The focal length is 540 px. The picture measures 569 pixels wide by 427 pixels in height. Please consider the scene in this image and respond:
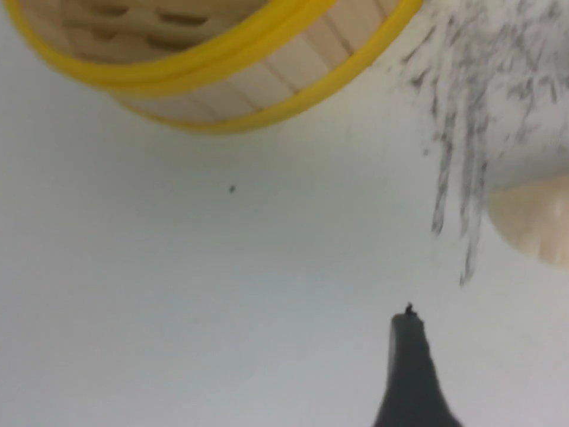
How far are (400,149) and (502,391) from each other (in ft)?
0.308

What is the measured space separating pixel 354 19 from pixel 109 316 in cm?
17.6

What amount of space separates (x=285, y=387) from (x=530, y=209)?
115mm

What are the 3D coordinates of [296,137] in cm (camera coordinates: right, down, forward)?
(0.5, -3.2, 23.0)

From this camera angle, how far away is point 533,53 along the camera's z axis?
7.59 inches

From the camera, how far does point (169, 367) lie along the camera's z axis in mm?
244

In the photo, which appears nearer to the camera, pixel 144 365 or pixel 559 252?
pixel 559 252

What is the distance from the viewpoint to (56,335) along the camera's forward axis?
0.906 ft

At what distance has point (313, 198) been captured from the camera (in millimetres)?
223

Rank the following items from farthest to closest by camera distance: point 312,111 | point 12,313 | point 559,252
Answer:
point 12,313 > point 312,111 > point 559,252

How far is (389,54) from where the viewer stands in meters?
0.215

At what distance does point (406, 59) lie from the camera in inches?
8.35

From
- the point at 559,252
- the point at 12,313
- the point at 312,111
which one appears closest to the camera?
the point at 559,252

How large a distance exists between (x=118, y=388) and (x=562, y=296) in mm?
195

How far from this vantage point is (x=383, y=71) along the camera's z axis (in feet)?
0.708

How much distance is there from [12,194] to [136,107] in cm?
10.3

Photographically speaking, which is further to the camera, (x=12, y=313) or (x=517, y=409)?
(x=12, y=313)

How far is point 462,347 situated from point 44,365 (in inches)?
8.18

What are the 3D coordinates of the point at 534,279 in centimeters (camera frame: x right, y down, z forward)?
(8.5, 2.2, 18.3)

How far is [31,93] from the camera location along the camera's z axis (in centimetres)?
31.0

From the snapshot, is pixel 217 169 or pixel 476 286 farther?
pixel 217 169

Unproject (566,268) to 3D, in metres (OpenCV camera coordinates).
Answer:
(0.094, 0.018, 0.179)

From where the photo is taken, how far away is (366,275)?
0.685 ft
